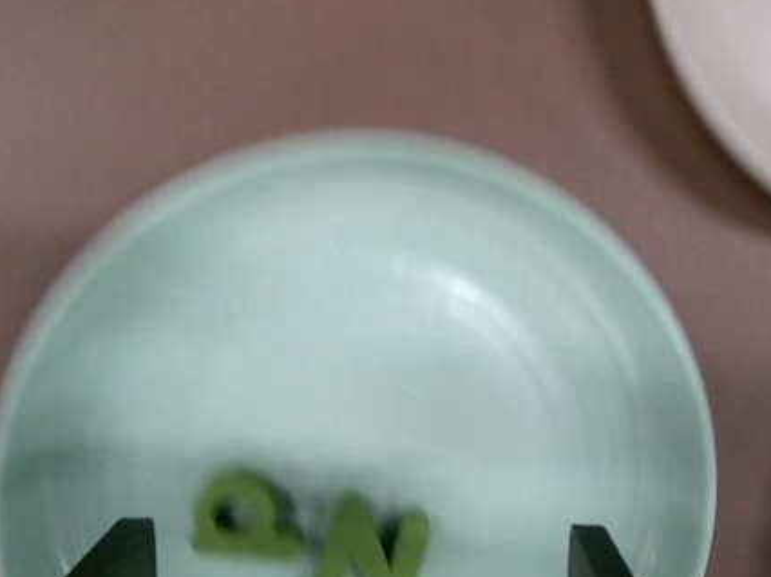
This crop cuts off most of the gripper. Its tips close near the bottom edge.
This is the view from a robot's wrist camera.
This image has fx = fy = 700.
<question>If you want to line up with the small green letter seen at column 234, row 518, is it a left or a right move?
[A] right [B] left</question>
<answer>B</answer>
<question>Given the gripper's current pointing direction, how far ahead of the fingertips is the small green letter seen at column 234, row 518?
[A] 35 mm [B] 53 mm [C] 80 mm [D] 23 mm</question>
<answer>A</answer>
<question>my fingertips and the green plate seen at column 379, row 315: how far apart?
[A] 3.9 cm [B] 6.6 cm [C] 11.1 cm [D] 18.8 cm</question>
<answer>B</answer>
